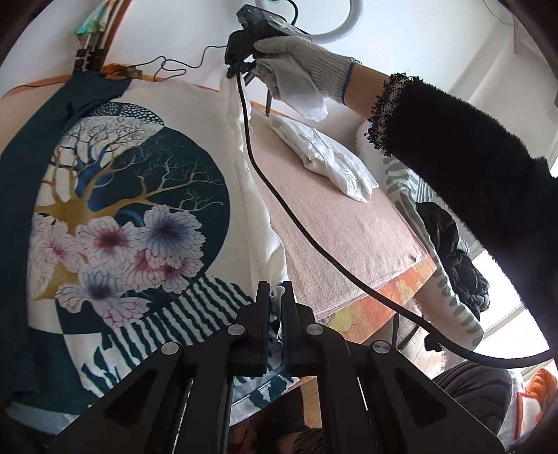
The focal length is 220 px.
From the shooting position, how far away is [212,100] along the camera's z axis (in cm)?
40.6

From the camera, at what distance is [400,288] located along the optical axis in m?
0.299

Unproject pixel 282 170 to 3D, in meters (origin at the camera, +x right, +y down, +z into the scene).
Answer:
(0.011, -0.092, 0.323)

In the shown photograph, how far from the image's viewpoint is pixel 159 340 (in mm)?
101

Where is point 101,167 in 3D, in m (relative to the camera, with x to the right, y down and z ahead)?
(-0.169, -0.062, 0.152)

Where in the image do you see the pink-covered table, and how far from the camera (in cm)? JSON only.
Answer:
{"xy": [334, 223], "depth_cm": 30.2}

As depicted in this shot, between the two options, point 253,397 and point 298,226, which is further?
point 298,226

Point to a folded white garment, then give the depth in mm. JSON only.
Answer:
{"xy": [324, 153], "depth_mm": 388}

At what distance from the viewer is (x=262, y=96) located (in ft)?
1.907

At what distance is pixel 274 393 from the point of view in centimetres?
11.5

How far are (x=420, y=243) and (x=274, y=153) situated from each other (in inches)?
18.86

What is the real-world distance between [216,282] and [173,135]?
0.682ft

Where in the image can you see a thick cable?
(314, 244)

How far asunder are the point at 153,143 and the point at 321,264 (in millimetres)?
241

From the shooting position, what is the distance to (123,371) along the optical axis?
7.6 cm

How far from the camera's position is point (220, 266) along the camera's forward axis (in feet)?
0.528

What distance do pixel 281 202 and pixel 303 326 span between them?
0.196 meters

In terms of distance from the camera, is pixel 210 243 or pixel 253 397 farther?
pixel 210 243

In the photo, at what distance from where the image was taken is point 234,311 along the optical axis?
0.464 feet

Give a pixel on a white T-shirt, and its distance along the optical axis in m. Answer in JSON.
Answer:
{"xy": [115, 195], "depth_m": 0.145}

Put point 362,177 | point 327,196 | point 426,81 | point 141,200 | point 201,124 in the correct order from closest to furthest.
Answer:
point 141,200
point 201,124
point 327,196
point 362,177
point 426,81
